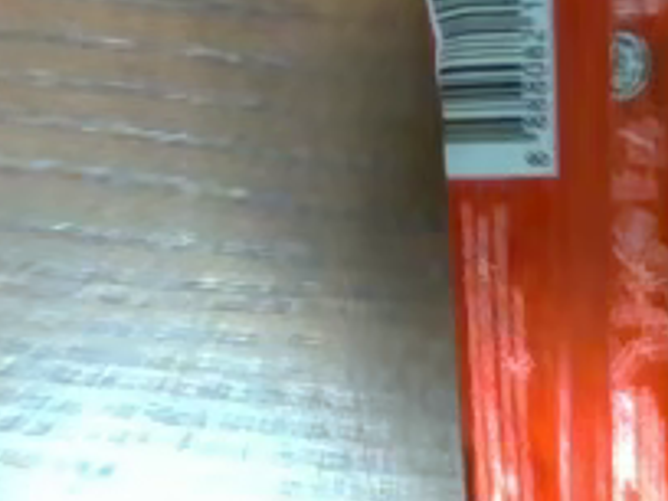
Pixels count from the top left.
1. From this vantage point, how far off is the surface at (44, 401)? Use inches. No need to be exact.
6 inches
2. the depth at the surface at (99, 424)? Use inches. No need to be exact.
6 inches
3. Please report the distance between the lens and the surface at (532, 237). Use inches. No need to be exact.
5 inches
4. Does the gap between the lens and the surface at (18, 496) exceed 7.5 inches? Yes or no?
No
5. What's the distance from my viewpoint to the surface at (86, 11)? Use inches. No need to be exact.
5 inches
